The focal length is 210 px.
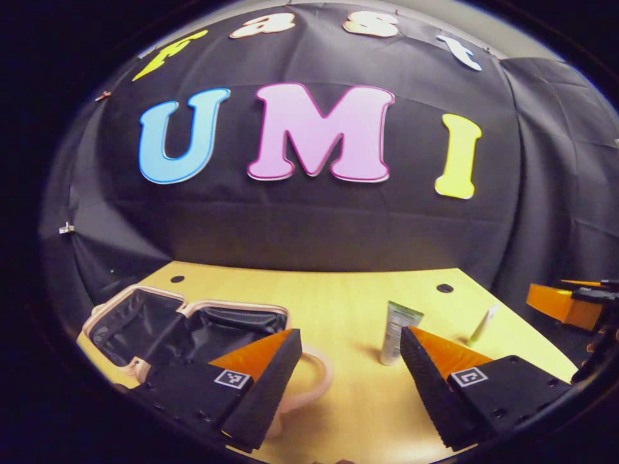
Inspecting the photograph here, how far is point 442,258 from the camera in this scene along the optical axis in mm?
571

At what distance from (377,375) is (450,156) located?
0.623m

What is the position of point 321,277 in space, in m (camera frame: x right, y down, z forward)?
(0.034, 0.158, 0.617)

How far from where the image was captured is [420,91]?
1.262ft

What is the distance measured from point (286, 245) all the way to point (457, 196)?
1.737 ft

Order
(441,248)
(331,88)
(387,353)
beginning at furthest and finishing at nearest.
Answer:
(441,248)
(331,88)
(387,353)

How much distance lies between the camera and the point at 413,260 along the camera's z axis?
0.580 meters

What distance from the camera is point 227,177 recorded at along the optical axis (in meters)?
0.494

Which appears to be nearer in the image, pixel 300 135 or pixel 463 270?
pixel 300 135

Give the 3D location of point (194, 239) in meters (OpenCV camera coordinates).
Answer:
(-0.384, 0.025, 0.609)

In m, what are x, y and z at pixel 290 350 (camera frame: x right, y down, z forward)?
(-0.017, 0.089, 0.116)

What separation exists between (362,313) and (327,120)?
53.1 centimetres

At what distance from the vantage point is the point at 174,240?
0.624m

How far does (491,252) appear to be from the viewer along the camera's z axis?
539mm

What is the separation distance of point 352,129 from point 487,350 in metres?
0.634

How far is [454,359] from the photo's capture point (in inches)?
2.69

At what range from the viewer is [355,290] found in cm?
53.1

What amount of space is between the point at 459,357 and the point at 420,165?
0.528 meters

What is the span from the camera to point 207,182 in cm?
49.8

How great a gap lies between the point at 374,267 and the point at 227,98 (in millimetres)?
716

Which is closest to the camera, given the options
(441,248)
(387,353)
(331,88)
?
(387,353)

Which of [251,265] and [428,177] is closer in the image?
[428,177]

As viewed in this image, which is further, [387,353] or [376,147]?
[376,147]
